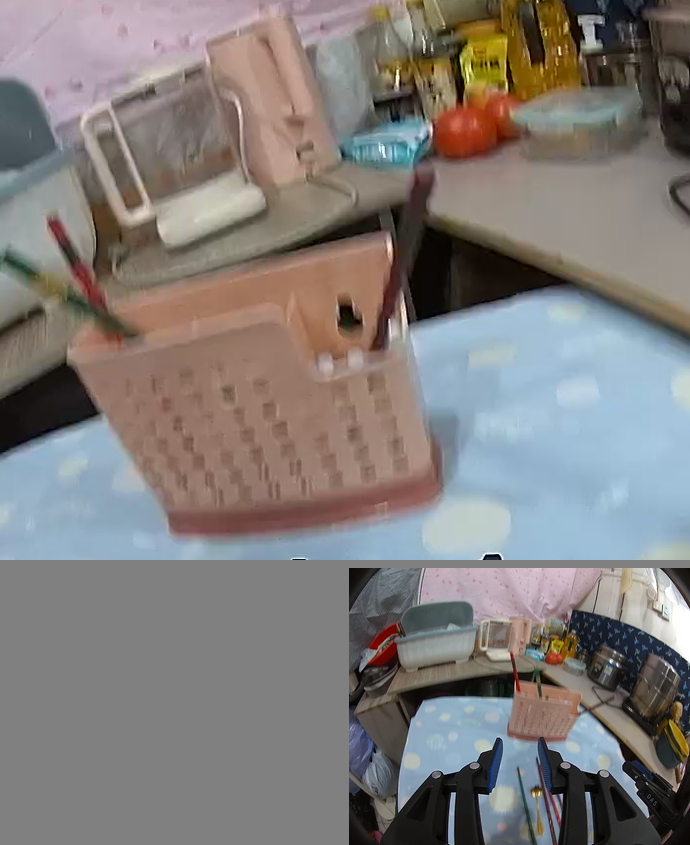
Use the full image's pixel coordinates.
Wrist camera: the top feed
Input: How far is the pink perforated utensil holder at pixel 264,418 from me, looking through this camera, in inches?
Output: 12.4in.
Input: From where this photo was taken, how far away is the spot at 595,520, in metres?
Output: 0.282m.
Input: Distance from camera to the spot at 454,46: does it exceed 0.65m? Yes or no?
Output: Yes.
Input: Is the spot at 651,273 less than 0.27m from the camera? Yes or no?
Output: No.
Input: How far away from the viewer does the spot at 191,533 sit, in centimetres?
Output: 36.3cm.
